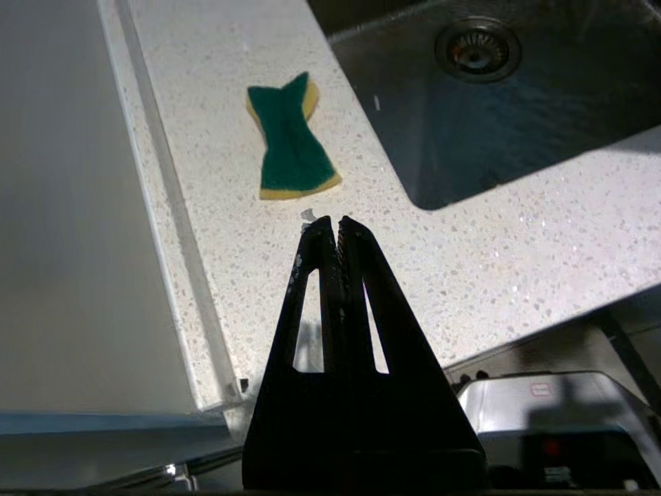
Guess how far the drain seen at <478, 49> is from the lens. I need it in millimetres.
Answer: 636
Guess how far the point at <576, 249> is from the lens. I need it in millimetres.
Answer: 308
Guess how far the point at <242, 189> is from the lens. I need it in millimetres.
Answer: 350
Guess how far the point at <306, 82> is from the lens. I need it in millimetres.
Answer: 353
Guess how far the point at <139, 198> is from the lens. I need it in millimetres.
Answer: 289
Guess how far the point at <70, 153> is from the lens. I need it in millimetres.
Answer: 207
